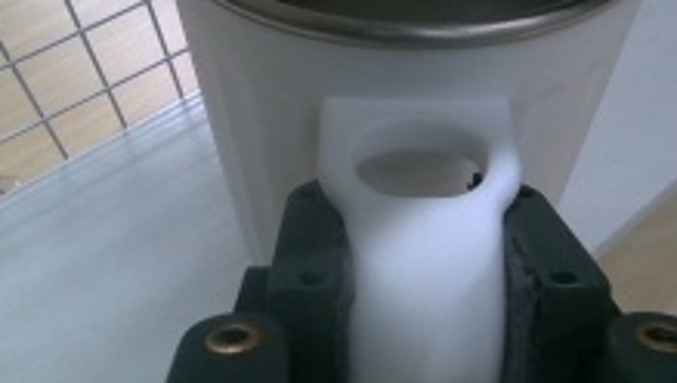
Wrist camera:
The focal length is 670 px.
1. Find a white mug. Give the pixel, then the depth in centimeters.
(418, 50), 8.9cm
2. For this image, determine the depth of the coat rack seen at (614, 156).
I don't see the coat rack anywhere in the frame.
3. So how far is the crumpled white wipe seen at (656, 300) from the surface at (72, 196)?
I don't see any crumpled white wipe in this image.
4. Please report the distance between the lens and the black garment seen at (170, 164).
I don't see a black garment.
